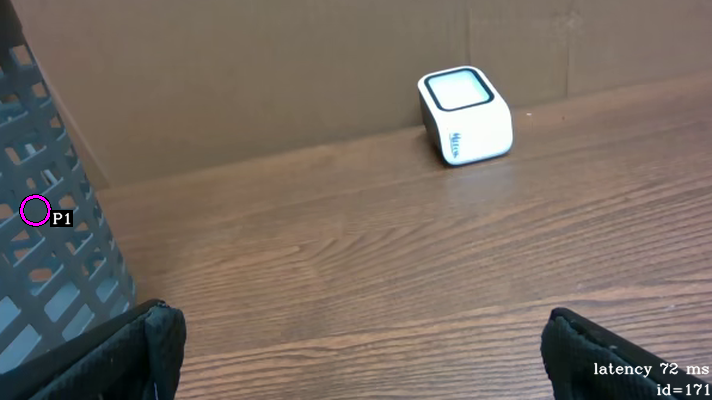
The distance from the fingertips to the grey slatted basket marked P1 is 24.0 cm.
